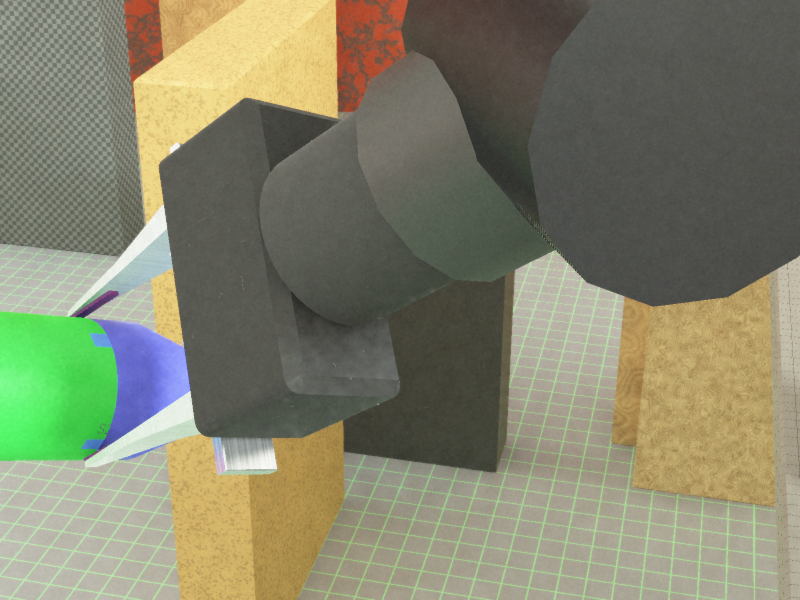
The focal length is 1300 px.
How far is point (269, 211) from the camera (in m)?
0.42
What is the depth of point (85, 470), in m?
2.12
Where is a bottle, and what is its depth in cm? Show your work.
Location: (80, 384)
Edges: (95, 319), (95, 452)
Span in the image = 452 − 319 = 133 px
True span ≈ 5.5 cm
Depth = focal length × true span ÷ span in the image = 1300 × 5.5 ÷ 133 = 53.8 cm
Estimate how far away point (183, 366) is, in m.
0.56
